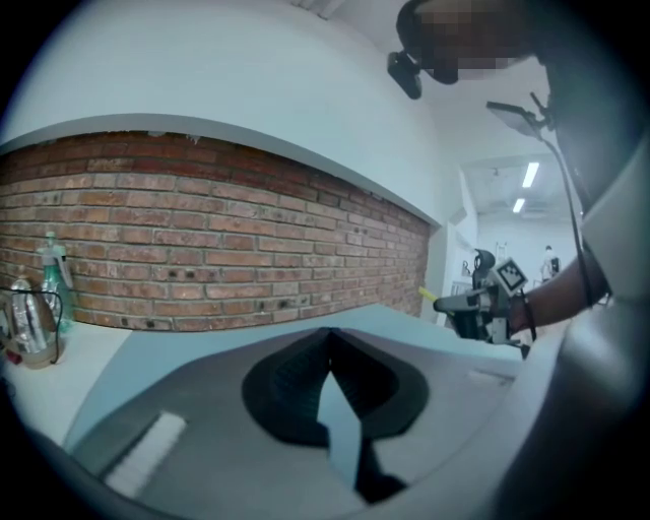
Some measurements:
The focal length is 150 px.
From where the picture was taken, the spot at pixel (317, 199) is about 65.2 centimeters away.
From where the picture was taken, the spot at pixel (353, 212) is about 78.3 centimeters away.
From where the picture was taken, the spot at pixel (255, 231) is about 51.6 centimeters away.
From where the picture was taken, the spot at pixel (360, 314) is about 77.1 centimeters away.
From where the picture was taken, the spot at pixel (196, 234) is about 40.5 centimeters away.
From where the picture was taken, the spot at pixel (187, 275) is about 39.4 centimeters away.
